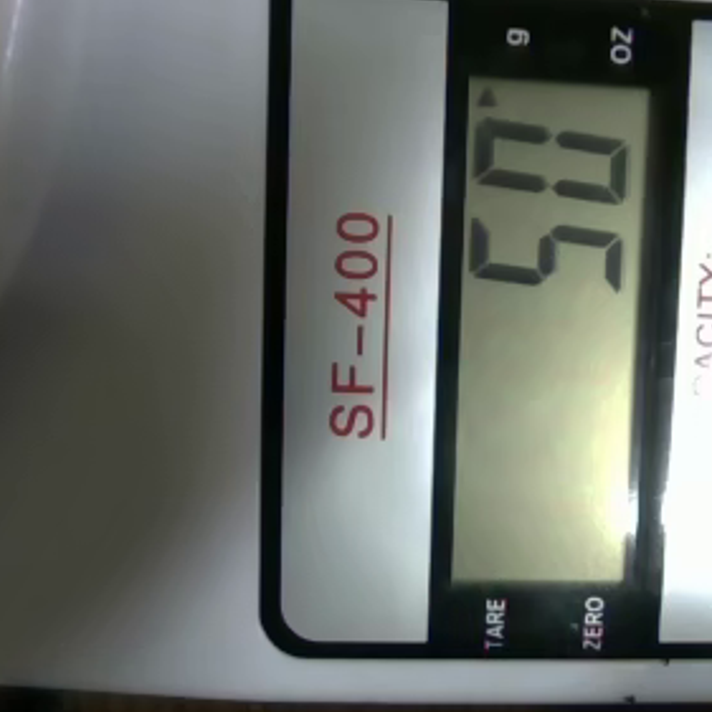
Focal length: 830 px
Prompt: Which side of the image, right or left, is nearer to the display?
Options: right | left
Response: right

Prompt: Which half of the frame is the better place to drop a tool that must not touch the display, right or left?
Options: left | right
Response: left

